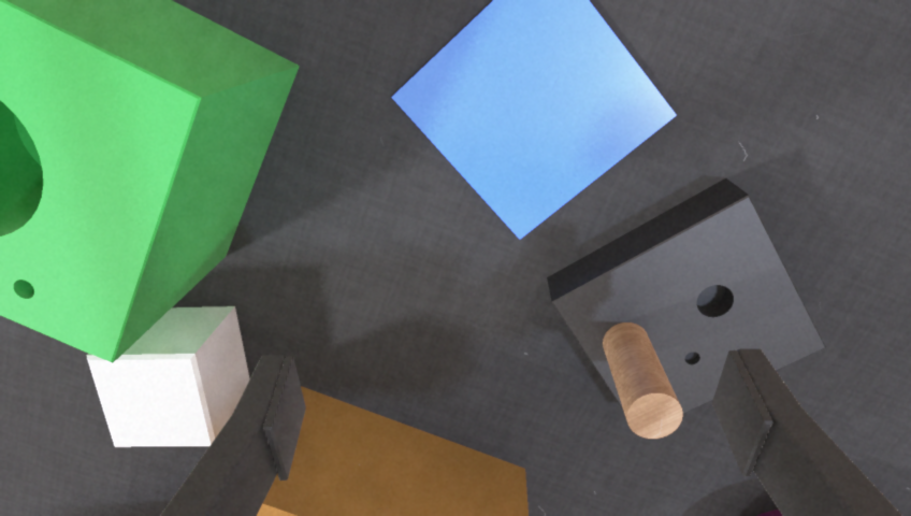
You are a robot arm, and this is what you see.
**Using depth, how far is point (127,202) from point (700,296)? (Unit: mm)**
About 182 millimetres

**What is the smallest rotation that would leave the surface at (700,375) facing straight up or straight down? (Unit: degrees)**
About 0°

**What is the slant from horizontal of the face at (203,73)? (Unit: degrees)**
About 90°

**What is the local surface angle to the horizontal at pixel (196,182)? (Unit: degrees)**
About 90°

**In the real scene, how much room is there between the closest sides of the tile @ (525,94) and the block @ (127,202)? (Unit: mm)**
About 33 millimetres

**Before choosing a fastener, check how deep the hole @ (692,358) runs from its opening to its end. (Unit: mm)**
About 3 millimetres

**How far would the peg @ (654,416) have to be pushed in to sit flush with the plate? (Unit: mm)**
About 43 millimetres

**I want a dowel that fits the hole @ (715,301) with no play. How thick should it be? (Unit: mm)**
About 12 millimetres

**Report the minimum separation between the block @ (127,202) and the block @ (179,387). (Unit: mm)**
About 21 millimetres

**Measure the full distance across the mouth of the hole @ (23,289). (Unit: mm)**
About 6 millimetres

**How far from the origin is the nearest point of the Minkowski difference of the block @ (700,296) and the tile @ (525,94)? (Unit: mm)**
About 19 millimetres

